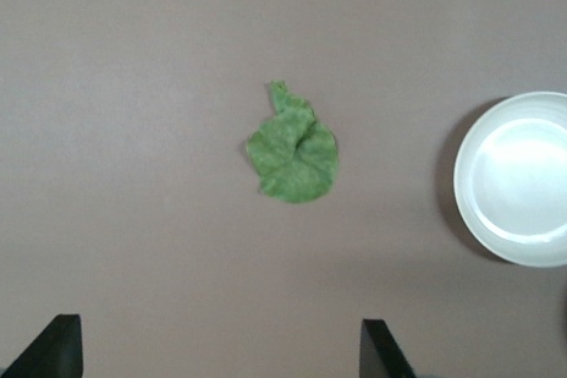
Which gripper-frame move puts the fingers right at the wrinkled green lettuce @ x=292, y=151? Roughly is fine.

Right 6 cm, up 4 cm and forward 39 cm.

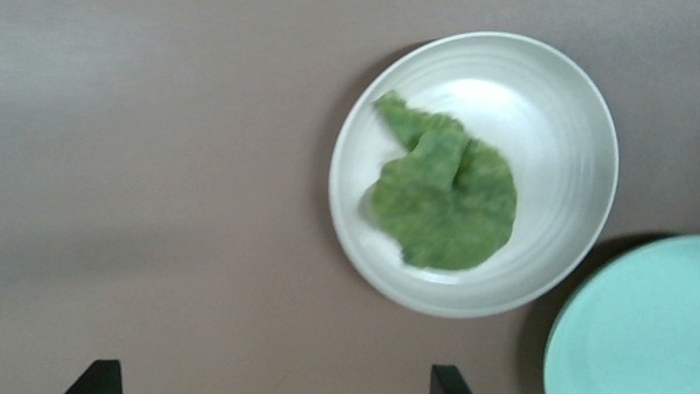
Which gripper-frame move puts the fingers right at the wrinkled green lettuce @ x=445, y=198? Roughly is fine.

Right 10 cm, up 4 cm and forward 20 cm.

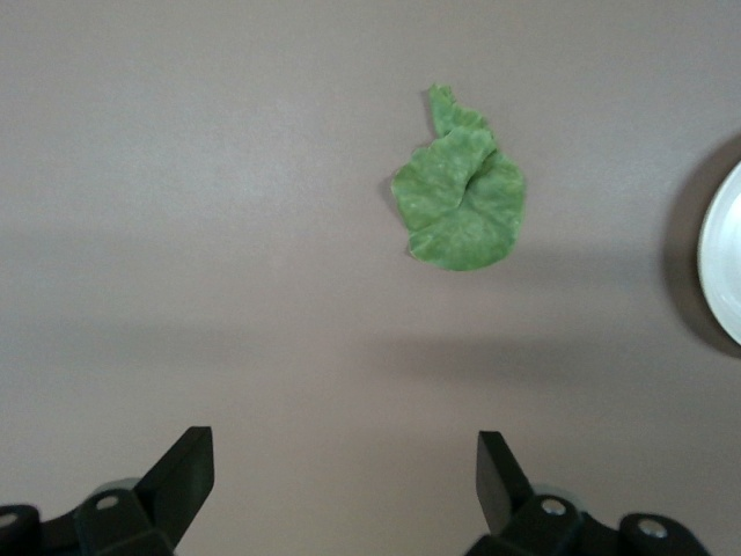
Which gripper-frame move puts the fingers right at the wrinkled green lettuce @ x=459, y=191? Roughly is fine.

Right 8 cm, up 12 cm and forward 20 cm.

